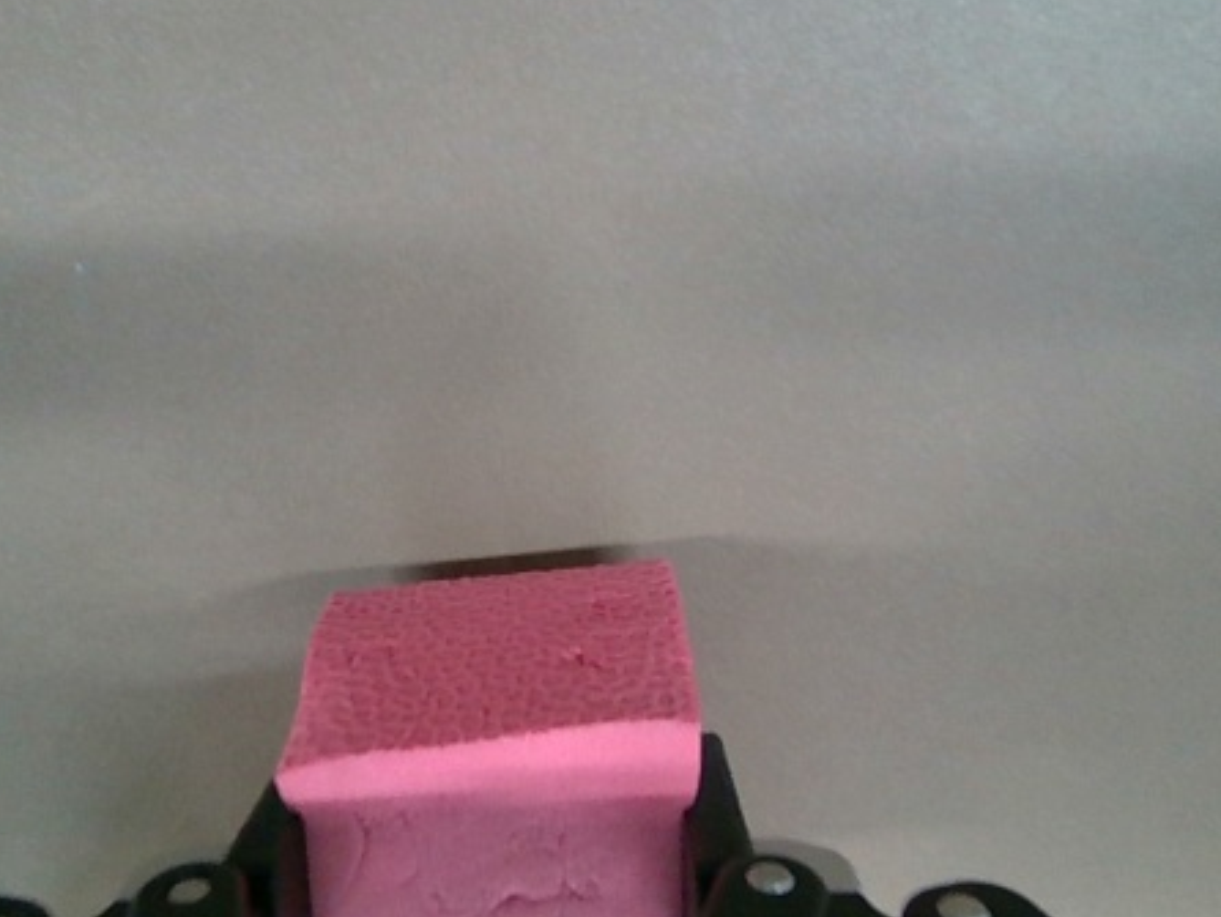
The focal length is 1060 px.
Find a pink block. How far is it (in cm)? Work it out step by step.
Pixel: (488, 776)
Edges: (294, 806), (685, 806)
Span in the image = 685 − 294 = 391 px
Physical span ≈ 5.0 cm
Distance from the camera = focal length × physical span ÷ span in the image = 1060 × 5.0 ÷ 391 = 13.6 cm
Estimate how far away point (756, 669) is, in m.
0.21
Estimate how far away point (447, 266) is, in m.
0.19
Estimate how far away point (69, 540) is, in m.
0.20
